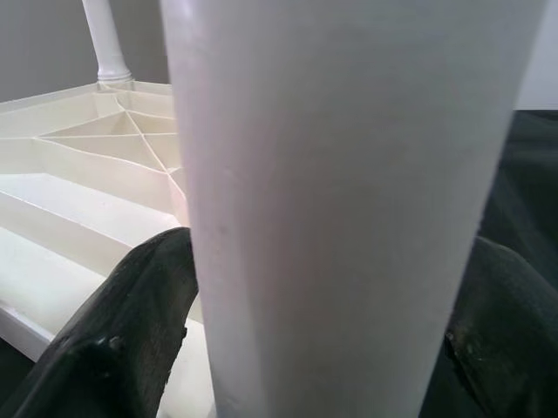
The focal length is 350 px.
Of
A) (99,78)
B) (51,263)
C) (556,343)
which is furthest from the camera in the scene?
(99,78)

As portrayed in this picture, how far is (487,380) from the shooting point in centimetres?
6.5

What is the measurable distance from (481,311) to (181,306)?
60 mm

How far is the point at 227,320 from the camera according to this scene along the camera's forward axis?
2.60 inches

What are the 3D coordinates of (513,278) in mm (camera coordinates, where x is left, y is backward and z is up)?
(-44, -66, -14)

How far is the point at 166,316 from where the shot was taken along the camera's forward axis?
2.70 inches

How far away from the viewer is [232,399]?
0.239 ft

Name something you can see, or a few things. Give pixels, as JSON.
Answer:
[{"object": "leg", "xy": [341, 201]}]

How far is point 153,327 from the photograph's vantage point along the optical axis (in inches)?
2.53

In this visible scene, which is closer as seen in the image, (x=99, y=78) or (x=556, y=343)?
(x=556, y=343)

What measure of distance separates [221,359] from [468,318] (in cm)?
5.0

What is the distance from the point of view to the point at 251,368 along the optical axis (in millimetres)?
66

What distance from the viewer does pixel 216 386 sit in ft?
0.25

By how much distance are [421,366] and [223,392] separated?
0.04m

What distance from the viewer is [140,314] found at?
62 mm

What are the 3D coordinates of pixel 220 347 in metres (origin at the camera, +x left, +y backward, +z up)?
(0.012, -0.071, -0.029)

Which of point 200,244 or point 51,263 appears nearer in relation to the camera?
point 200,244
